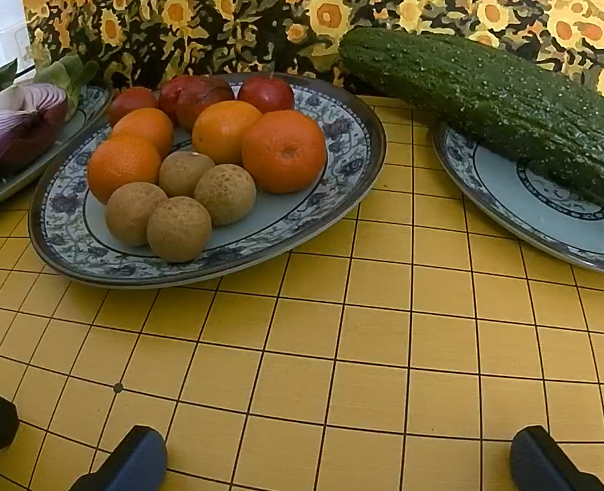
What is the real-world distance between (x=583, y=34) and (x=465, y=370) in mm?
236

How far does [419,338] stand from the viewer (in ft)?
0.426

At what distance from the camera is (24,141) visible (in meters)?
0.209

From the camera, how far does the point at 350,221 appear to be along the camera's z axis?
6.77 inches

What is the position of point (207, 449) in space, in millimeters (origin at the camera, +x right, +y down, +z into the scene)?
(-29, 58, 108)

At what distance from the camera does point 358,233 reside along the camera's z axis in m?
0.167

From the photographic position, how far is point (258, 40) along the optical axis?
0.863 feet

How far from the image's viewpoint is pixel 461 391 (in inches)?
4.52

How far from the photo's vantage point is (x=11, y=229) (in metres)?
0.195

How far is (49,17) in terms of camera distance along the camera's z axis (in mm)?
270

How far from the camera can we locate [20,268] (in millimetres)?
171

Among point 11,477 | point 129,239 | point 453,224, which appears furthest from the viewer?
point 453,224

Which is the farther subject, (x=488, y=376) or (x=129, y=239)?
(x=129, y=239)

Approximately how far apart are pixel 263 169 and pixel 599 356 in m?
0.147

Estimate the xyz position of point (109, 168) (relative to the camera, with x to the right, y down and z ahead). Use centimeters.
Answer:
(-8.1, -3.4, 15.8)

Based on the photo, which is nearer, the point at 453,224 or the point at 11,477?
the point at 11,477

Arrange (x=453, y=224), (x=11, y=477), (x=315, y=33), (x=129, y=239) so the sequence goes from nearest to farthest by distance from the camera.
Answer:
(x=11, y=477), (x=129, y=239), (x=453, y=224), (x=315, y=33)

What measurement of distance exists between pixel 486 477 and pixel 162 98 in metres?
0.232

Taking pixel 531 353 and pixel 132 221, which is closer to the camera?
pixel 531 353

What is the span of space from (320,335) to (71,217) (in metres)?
0.134

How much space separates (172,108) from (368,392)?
17.8cm

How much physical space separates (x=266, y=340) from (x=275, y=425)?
3.0 centimetres

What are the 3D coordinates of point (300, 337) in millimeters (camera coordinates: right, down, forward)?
(-1, 30, 133)
